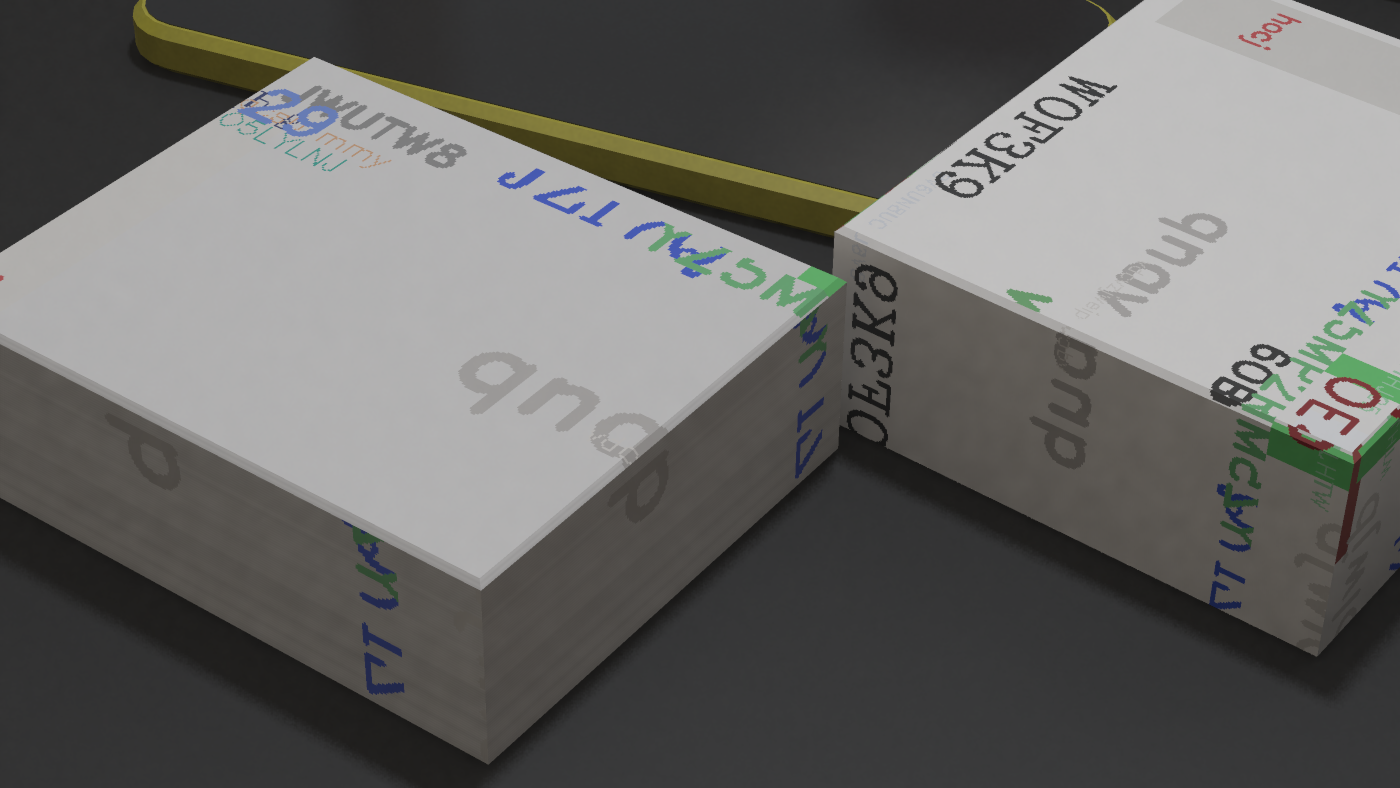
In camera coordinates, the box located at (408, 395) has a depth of 13.5 inches.
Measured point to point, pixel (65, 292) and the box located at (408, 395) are 1.9 inches apart.
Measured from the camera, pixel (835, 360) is 14.6 inches away.
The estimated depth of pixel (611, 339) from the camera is 13.9 inches.
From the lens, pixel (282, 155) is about 15.1 inches away.
